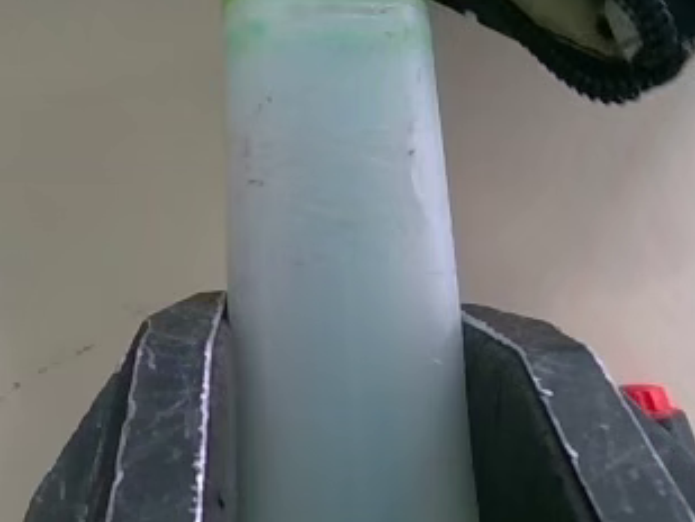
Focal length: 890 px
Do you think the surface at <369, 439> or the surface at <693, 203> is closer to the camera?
surface at <369, 439>

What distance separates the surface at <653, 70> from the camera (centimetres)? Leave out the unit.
10.3

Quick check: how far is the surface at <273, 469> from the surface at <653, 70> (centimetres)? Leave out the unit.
6.2

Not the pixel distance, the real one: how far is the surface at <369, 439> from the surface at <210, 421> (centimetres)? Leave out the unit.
1.9

